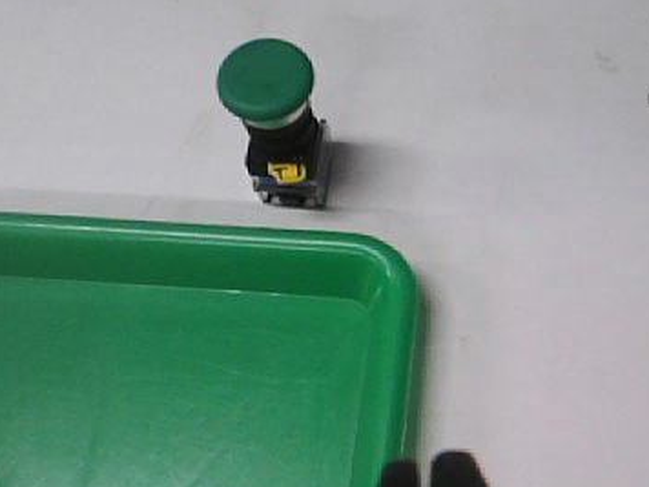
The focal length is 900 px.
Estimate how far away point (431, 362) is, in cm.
37.8
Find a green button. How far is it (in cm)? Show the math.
Position in the image: (267, 75)
Edges: (217, 81), (312, 81)
Size in pixels = 312 - 217 = 95 px
True size ≈ 3.7 cm
Depth = focal length · true size / size in pixels = 900 · 3.7 / 95 = 35.1 cm
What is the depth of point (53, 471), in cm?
36.2
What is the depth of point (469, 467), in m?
0.109
